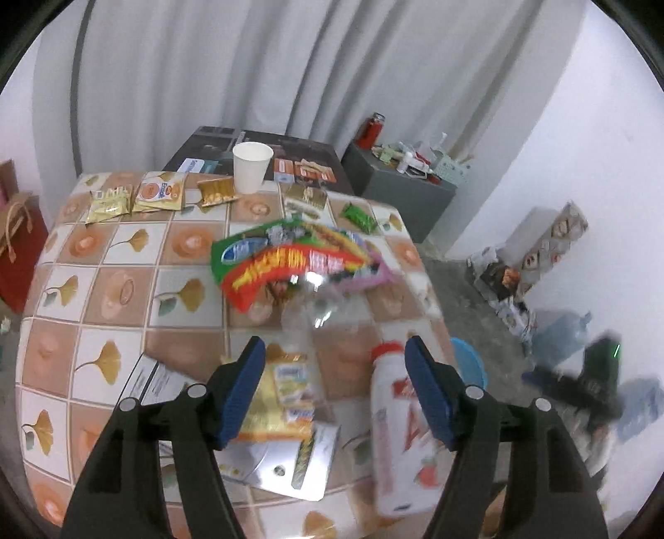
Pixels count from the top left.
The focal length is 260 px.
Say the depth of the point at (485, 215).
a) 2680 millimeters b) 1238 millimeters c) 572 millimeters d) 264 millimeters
b
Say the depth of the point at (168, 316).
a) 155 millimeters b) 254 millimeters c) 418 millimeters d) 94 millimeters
b
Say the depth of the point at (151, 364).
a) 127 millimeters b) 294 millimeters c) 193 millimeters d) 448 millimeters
c
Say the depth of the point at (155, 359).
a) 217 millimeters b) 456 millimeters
a
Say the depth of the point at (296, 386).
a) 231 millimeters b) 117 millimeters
a
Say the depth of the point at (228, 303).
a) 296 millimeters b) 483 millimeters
a
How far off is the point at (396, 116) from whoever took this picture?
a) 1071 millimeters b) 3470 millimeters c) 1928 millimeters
a
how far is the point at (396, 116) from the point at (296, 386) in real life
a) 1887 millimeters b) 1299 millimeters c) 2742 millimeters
b
